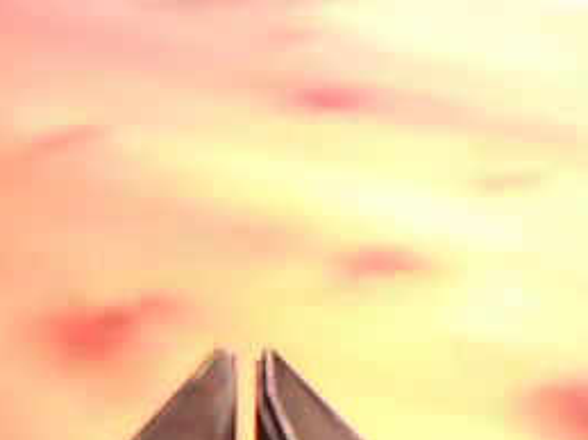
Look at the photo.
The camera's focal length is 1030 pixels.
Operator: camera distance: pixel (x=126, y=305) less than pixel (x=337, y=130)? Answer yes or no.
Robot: Yes
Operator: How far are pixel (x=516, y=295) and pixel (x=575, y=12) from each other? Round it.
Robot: ~31 centimeters
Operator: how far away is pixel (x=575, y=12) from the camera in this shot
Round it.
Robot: ~70 centimeters
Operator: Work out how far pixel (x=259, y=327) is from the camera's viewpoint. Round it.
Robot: ~42 centimeters
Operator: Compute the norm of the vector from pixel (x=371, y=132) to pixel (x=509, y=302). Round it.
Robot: ~14 centimeters
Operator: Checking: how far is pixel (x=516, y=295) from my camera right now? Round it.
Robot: ~46 centimeters
